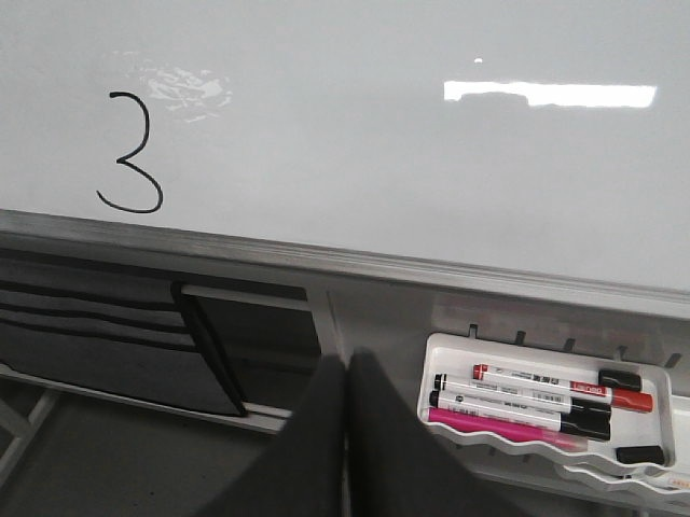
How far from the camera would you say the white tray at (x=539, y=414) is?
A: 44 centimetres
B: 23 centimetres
A

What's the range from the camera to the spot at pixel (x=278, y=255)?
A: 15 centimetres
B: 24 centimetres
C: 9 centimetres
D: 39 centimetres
D

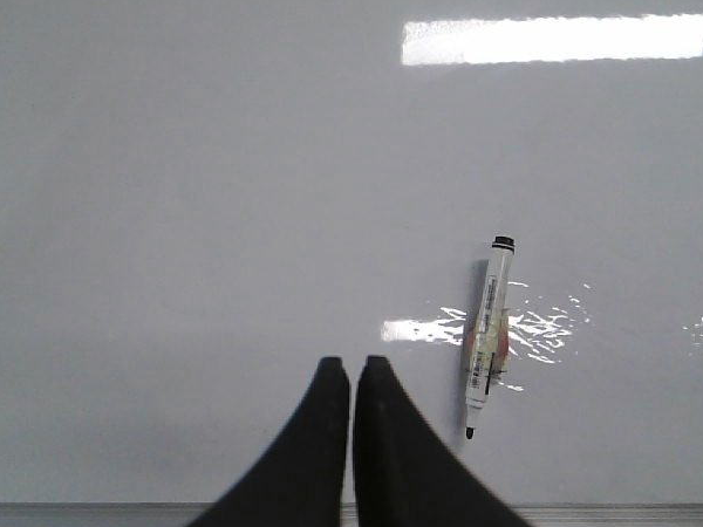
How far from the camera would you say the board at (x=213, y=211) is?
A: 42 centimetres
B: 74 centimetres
A

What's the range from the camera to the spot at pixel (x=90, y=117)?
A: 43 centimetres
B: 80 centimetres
A

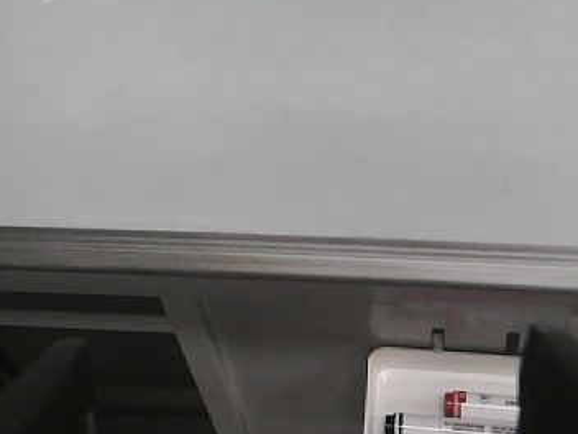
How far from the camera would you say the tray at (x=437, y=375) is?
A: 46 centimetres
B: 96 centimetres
A

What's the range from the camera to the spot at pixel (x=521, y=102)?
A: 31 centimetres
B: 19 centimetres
A

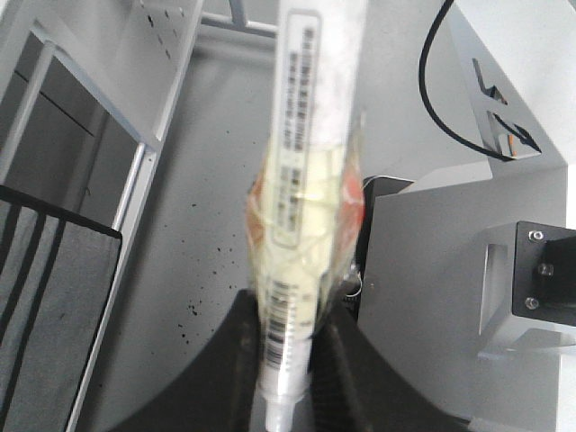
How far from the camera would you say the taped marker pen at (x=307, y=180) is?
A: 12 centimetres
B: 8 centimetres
B

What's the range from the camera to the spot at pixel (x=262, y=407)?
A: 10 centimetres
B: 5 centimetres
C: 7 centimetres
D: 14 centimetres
D

